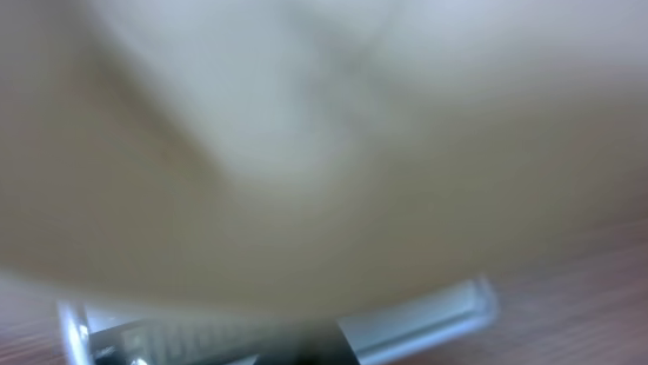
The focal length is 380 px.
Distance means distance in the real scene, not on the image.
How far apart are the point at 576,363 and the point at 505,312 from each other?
0.050m

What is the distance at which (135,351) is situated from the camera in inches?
4.17

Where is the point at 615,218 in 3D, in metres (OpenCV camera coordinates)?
(0.132, 0.016, 0.175)

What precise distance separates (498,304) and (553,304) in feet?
0.096

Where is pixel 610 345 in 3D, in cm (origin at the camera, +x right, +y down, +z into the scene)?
(13.5, 7.7, 17.9)

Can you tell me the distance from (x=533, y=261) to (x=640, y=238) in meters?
0.061

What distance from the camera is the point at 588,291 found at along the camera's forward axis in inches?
6.83

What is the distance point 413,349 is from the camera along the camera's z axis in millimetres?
139

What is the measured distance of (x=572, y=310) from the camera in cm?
17.2

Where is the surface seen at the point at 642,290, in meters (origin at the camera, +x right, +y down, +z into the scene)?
(0.151, 0.051, 0.182)

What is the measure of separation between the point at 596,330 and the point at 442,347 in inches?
3.18

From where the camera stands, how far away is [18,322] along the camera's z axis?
0.111m

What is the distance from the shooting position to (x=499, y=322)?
0.161 metres

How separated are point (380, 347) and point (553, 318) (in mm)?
88

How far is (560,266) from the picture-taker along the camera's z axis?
0.552 ft

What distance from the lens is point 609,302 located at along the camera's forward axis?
0.582 feet

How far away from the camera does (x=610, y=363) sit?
0.591 feet

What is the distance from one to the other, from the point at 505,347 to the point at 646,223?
91 millimetres
